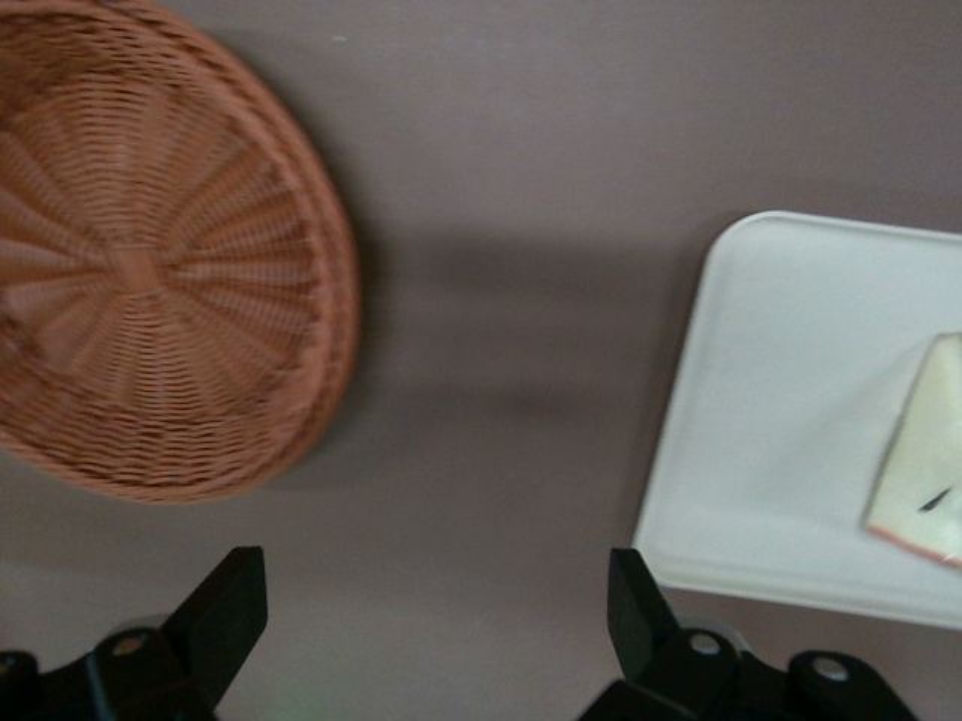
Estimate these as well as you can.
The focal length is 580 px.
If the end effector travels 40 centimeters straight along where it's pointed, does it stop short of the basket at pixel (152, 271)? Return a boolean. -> false
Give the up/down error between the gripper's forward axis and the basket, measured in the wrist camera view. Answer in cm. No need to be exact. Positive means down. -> -8
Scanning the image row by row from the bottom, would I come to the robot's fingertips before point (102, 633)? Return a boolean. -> false
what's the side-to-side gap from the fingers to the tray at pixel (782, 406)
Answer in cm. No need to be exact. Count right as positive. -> 21
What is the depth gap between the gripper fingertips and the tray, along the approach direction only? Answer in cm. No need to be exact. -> 21
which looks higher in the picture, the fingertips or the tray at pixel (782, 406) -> the tray at pixel (782, 406)
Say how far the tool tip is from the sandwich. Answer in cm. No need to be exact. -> 37
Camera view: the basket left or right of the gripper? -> left
